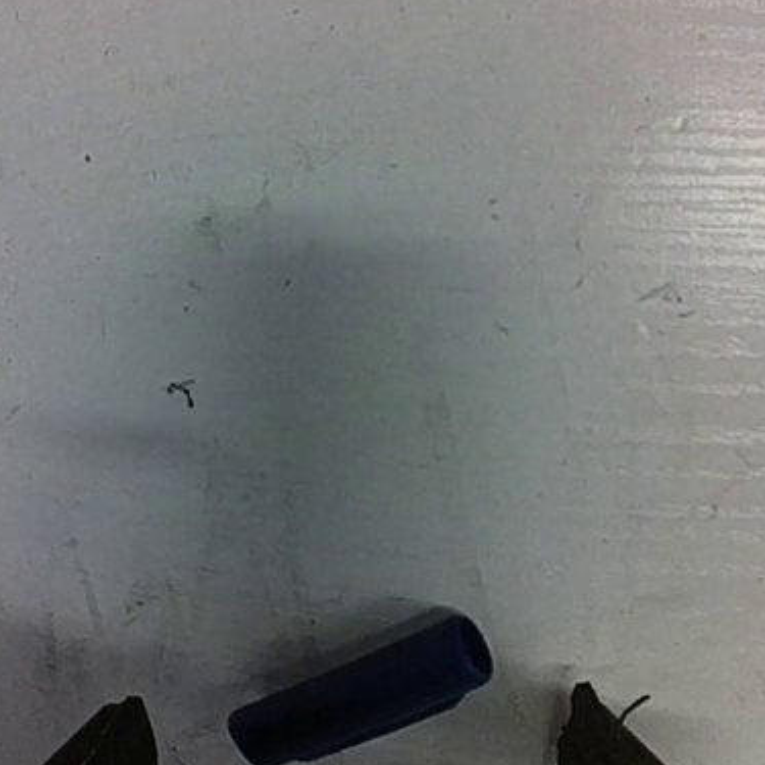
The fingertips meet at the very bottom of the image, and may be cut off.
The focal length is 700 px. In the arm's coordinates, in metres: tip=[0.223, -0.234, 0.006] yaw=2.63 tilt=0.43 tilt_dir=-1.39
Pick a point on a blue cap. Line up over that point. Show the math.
Blue cap: pixel (362, 688)
Spot straight below the gripper: (366, 729)
Gap right in the image: about -0.001 m
Gap up in the image: about 0.006 m
Image right, in the arm's axes = (cos(yaw), sin(yaw)) = (cos(2.63), sin(2.63)) = (-0.872, 0.490)
Image up, in the arm's axes = (-sin(yaw), cos(yaw)) = (-0.490, -0.872)
Move = gap right * image right + gap up * image up = -0.001 * (-0.872, 0.490) + 0.006 * (-0.490, -0.872) = (-0.002, -0.006) m
Target = tip + move = (0.223, -0.234) + (-0.002, -0.006) = (0.221, -0.240) m
Length of the move = sqrt((-0.002)^2 + (-0.006)^2) = 0.006 m
Lined up to begin with (within 0.02 m)? 0.006 < 0.02, so yes
